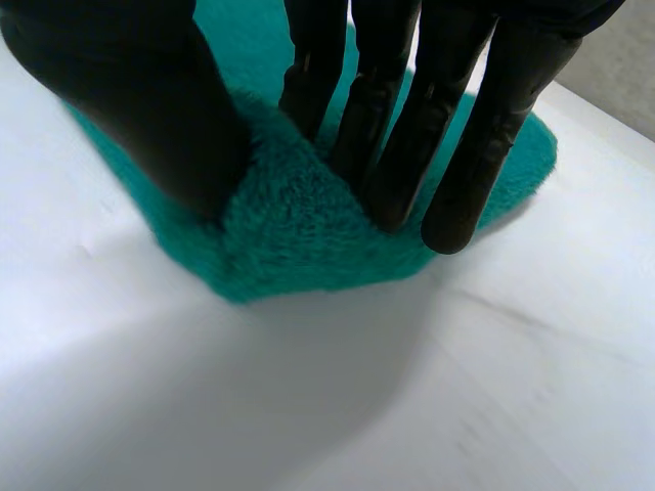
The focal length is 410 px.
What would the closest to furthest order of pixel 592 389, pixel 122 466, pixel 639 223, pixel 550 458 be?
1. pixel 122 466
2. pixel 550 458
3. pixel 592 389
4. pixel 639 223

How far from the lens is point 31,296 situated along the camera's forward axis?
0.315ft

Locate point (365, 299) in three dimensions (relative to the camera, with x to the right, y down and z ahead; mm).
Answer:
(14, 19, 133)

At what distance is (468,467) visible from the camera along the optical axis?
0.103 meters

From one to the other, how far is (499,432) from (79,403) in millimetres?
108

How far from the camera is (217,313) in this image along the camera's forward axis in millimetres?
110

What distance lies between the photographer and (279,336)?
112mm

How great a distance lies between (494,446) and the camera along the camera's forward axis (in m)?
0.110

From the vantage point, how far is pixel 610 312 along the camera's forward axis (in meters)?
0.177

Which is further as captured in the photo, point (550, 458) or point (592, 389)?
point (592, 389)

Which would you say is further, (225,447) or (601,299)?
(601,299)

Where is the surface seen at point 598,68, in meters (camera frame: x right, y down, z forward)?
(0.356, -0.226, 0.518)

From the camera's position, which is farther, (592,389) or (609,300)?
(609,300)

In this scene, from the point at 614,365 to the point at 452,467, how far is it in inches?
3.70

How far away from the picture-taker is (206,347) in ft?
0.335

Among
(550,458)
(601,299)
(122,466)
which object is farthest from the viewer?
(601,299)

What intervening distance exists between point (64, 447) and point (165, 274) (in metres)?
0.047

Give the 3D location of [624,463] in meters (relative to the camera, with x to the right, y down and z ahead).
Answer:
(0.091, 0.067, 0.122)

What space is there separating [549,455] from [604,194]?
232 millimetres

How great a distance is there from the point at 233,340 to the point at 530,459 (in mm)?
89

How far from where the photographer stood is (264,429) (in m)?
0.093

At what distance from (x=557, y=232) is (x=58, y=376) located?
22.3 centimetres

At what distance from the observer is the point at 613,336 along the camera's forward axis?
0.543 feet
